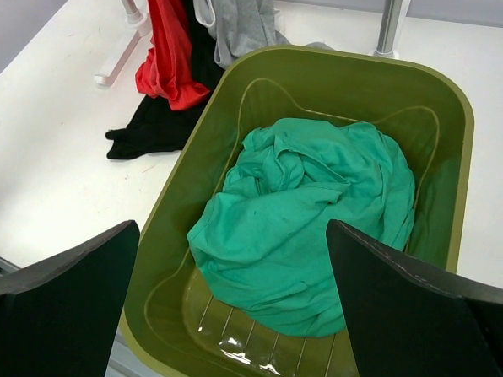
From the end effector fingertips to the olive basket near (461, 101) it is 31.7 centimeters.
